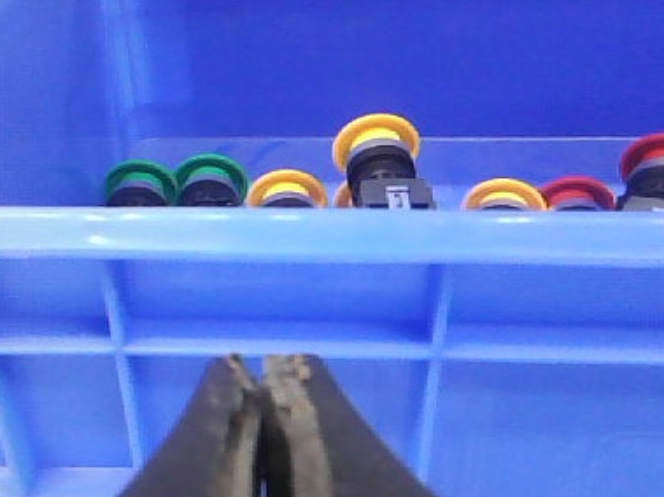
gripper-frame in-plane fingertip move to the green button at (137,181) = left 5 centimeters, down 5 centimeters
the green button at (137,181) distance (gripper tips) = 30 centimeters
